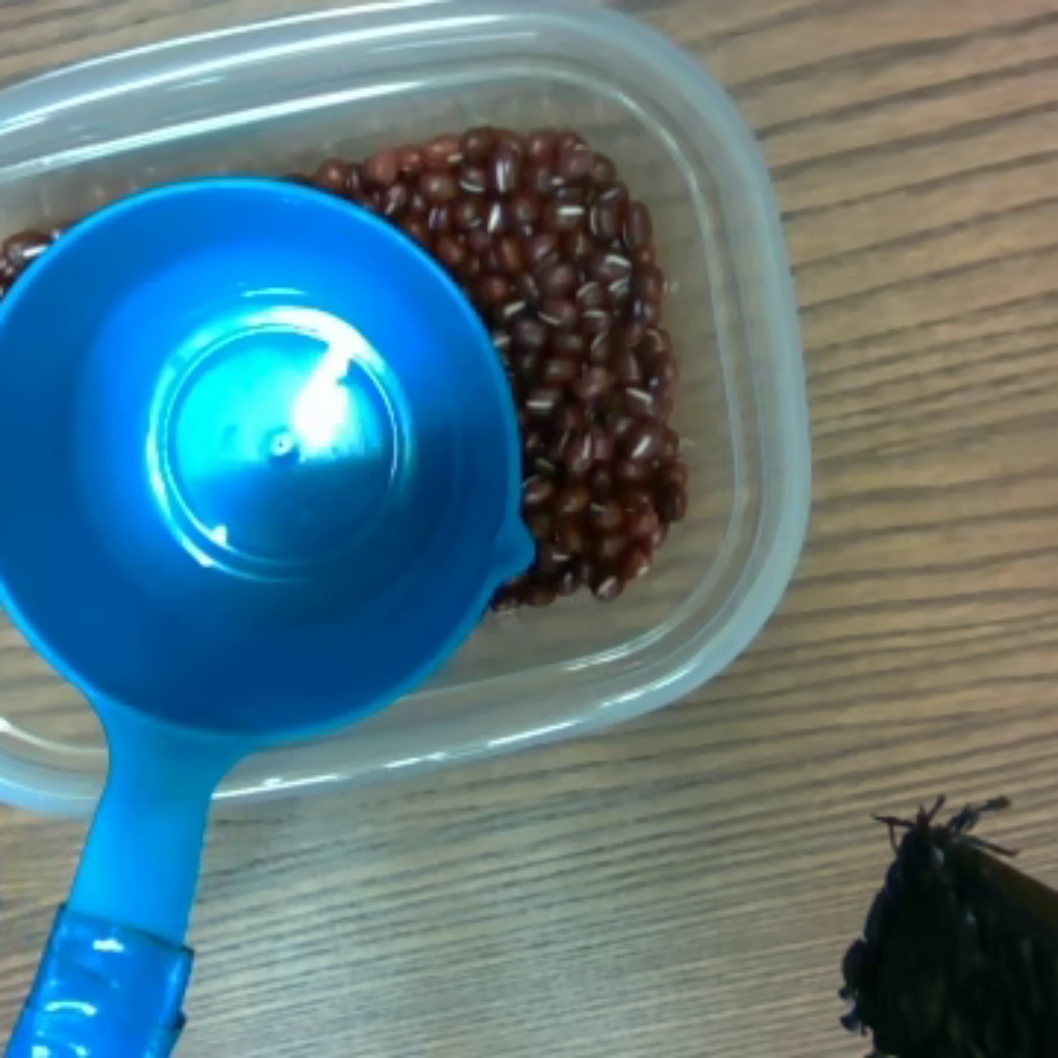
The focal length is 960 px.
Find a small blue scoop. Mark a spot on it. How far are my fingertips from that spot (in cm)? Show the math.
Where the fingertips would meet: at (425, 873), depth: about 9.5 cm
Small blue scoop: at (230, 407), depth: about 18.1 cm
Ahead = object depth - fingertip depth = 18.1 - 9.5 = 8.6 cm
Right of the fingertips: about -3.7 cm
Down from the fingertips: about -5.7 cm
Total distance = sqrt(ahead^2 + right^2 + down^2) = sqrt(8.6^2 + (-3.7)^2 + (-5.7)^2) = 11.0 cm
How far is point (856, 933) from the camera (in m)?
0.252
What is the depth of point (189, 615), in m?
0.173
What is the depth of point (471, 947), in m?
0.251
